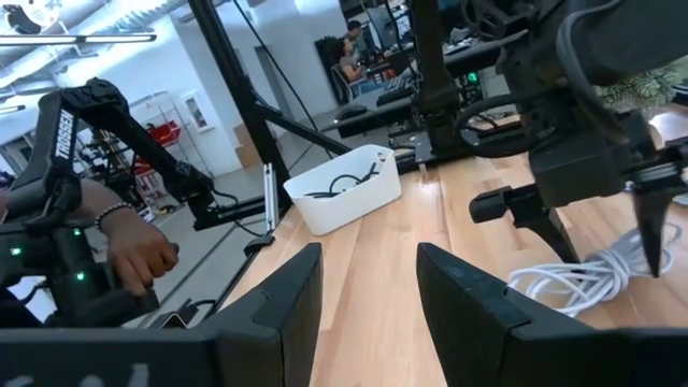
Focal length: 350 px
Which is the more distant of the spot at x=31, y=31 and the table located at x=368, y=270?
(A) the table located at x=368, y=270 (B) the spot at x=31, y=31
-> (B)
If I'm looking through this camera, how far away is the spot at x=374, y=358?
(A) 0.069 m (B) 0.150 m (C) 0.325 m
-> (C)
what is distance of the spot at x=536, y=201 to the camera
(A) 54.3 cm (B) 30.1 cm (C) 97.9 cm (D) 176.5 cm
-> (B)
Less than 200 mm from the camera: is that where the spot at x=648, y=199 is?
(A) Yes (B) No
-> (B)
